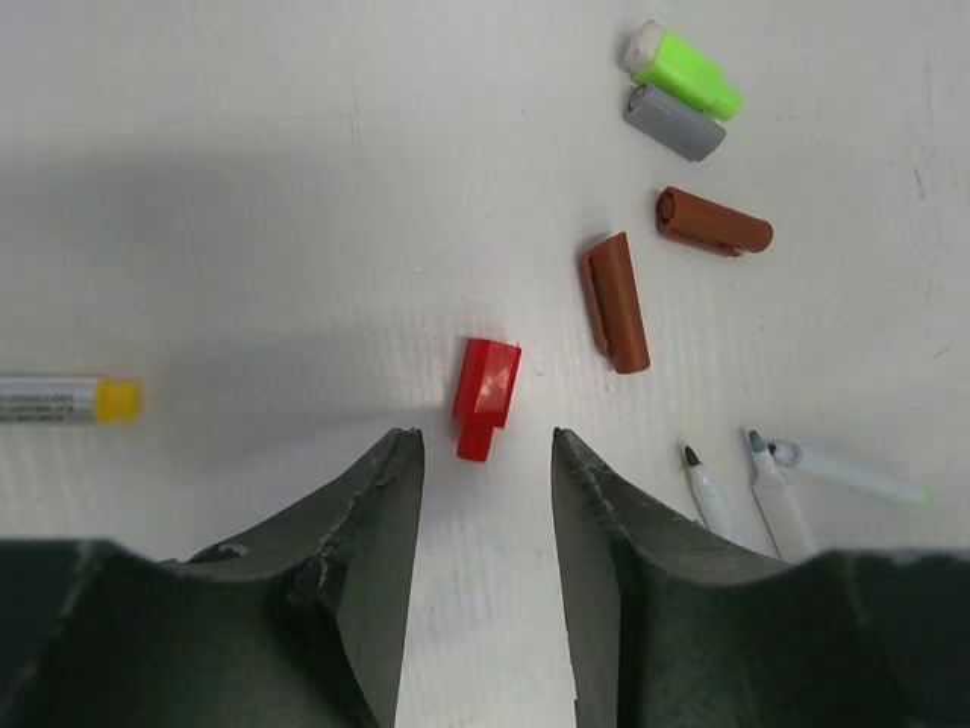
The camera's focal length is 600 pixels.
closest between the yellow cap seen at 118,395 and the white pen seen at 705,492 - The yellow cap
